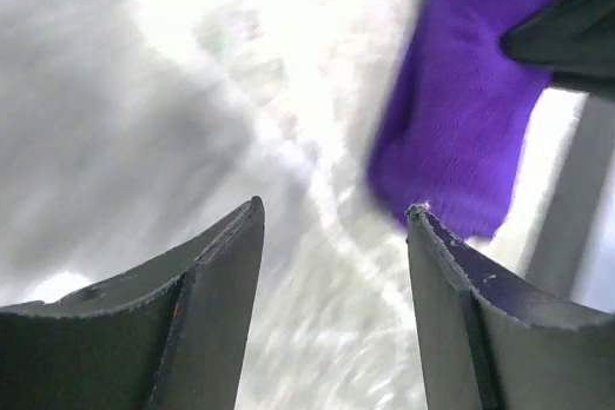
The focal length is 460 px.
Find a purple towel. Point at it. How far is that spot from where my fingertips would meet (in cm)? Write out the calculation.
Where the fingertips would meet: at (335, 214), depth ≈ 14.9 cm
Purple towel: at (445, 153), depth ≈ 20.4 cm
Ahead = object depth - fingertip depth = 20.4 - 14.9 = 5.5 cm
Right of the fingertips ≈ 4.6 cm
Down from the fingertips ≈ -2.0 cm
Total distance = √(ahead² + right² + down²) = √(5.5² + 4.6² + (-2.0)²) = 7.4 cm
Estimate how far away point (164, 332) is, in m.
0.074
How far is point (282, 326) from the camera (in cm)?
21.8
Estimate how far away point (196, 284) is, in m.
0.087
